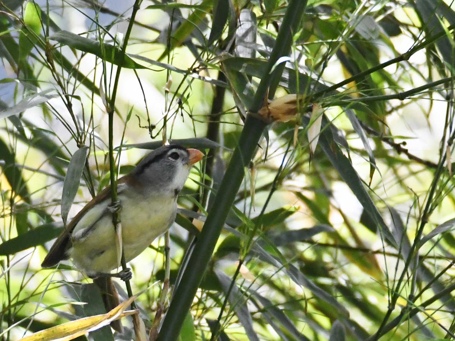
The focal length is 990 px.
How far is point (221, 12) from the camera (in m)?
0.661
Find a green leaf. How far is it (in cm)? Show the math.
Pixel: (352, 179)
Endpoints: (322, 121), (394, 246)
Size in pixels = sqrt((394 - 322)^2 + (246 - 121)^2) = 144 px
Physical size ≈ 9.1 cm
Distance = focal length * physical size / size in pixels = 990 * 9.1 / 144 = 62.6 cm
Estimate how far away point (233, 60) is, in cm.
62.9
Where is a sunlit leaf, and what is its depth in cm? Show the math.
Pixel: (95, 48)
Endpoints: (54, 34), (144, 67)
Size in pixels = sqrt((144 - 54)^2 + (67 - 34)^2) = 96 px
Physical size ≈ 5.9 cm
Distance = focal length * physical size / size in pixels = 990 * 5.9 / 96 = 60.8 cm
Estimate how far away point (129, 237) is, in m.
0.753
